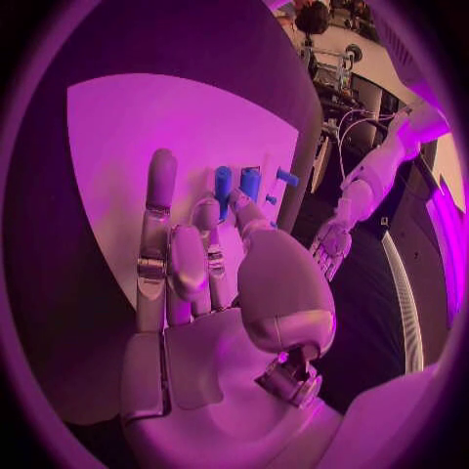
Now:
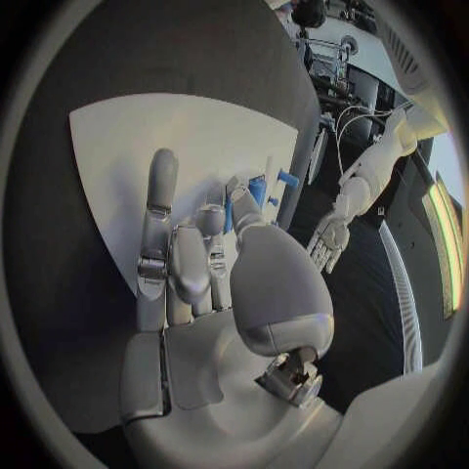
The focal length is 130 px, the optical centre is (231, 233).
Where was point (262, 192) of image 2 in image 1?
[256, 184]
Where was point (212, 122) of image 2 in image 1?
[208, 108]
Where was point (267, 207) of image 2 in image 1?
[265, 206]
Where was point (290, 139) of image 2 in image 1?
[290, 139]
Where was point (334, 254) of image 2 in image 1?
[335, 261]
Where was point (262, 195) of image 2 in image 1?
[257, 188]
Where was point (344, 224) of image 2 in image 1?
[346, 229]
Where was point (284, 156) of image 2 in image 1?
[284, 156]
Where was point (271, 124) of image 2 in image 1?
[269, 120]
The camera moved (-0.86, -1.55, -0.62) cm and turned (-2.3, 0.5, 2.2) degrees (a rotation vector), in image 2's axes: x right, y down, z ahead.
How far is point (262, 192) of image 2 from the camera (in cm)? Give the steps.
Same point in image 1: (256, 184)
Lens distortion: too large to triangulate
Depth by eye ~ 16.1 cm
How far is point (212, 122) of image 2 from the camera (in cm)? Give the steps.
Same point in image 1: (208, 108)
Lens distortion: too large to triangulate
Depth by eye ~ 10.2 cm
